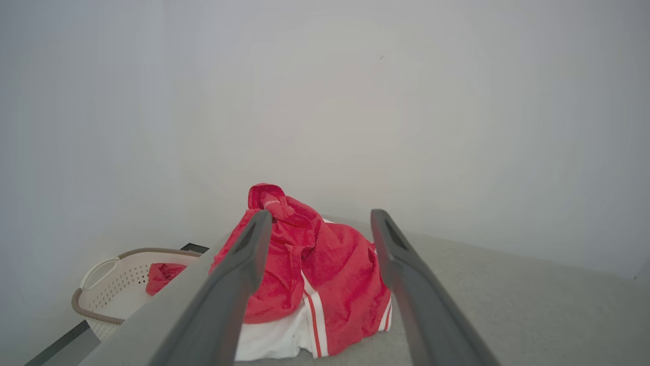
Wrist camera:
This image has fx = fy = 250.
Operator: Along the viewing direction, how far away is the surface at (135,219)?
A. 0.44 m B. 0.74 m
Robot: B.
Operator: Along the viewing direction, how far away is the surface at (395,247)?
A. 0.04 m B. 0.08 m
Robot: B.
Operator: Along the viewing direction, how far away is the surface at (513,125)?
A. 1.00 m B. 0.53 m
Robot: B.
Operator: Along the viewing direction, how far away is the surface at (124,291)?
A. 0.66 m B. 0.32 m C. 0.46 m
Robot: A.
